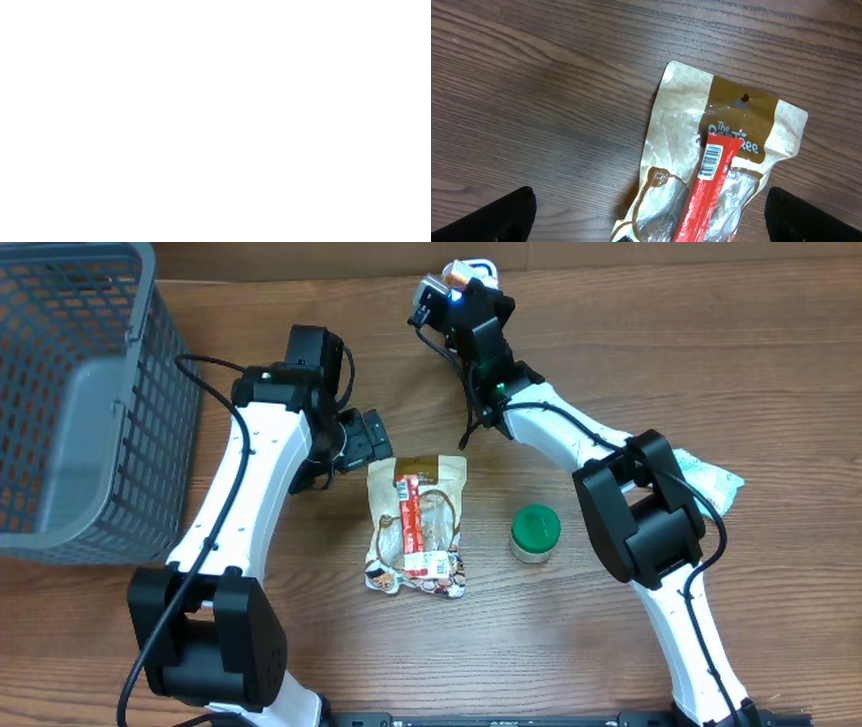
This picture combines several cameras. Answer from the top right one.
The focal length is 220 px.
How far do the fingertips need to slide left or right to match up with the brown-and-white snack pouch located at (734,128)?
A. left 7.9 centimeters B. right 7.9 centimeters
B.
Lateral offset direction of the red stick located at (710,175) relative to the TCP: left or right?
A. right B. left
A.
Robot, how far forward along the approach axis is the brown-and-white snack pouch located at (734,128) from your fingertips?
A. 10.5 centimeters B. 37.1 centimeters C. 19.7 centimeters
A.
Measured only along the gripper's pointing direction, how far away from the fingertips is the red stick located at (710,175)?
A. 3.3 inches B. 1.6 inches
A.
